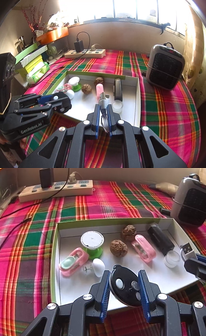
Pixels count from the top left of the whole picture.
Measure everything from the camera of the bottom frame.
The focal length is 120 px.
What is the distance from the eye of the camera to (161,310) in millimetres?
66

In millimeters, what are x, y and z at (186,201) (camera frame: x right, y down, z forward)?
(196, -120, 216)

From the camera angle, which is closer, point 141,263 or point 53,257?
point 53,257

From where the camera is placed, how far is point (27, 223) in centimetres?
24.0

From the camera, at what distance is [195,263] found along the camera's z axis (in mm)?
108

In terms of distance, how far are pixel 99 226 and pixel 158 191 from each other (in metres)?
0.38

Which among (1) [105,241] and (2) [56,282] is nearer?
(2) [56,282]

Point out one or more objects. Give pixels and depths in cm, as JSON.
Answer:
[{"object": "shallow white cardboard tray", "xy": [57, 266], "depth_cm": 16.5}]

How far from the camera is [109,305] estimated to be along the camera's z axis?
14.8cm

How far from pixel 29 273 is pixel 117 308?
14.5cm

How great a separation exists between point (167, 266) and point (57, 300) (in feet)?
0.59

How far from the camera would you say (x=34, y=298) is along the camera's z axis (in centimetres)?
14.5

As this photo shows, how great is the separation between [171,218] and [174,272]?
0.12 metres

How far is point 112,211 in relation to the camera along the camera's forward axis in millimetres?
278

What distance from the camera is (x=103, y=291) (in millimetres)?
89

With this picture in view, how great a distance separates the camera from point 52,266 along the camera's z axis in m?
0.14

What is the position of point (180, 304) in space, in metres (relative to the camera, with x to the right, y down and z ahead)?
(0.052, 0.038, 0.066)

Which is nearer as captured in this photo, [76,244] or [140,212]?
[76,244]
